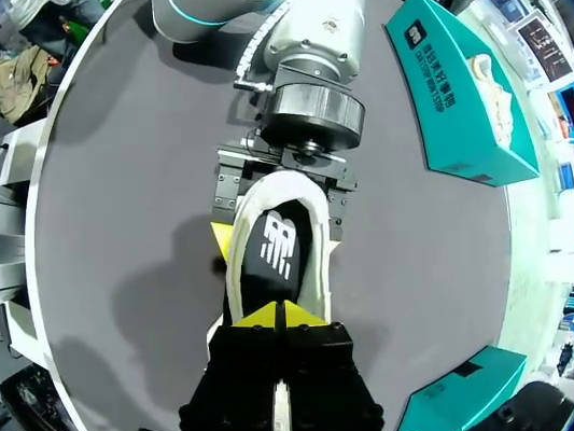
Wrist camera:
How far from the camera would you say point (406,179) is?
30.3 cm.

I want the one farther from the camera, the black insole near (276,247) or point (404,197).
Point (404,197).

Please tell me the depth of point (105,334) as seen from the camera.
19.3 cm.

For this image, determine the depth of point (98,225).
21.0 cm.

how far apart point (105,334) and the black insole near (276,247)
25.6 cm.

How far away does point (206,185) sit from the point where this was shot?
24.4 cm.

